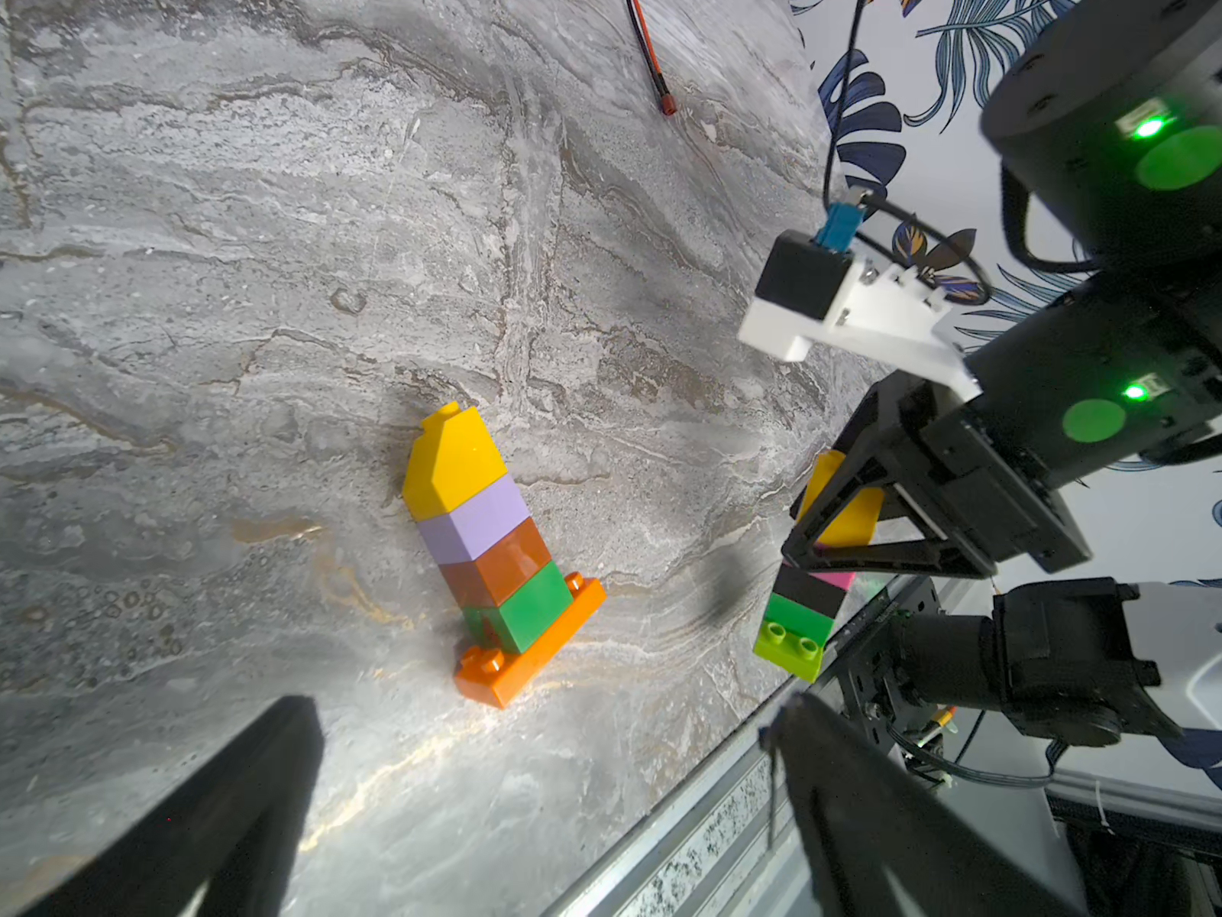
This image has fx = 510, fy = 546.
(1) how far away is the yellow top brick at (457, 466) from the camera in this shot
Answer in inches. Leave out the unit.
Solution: 7.8
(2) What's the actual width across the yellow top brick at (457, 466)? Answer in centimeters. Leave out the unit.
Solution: 3.8
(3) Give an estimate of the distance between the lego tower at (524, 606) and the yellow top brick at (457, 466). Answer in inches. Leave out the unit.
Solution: 2.3
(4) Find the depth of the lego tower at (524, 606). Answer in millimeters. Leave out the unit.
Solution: 201
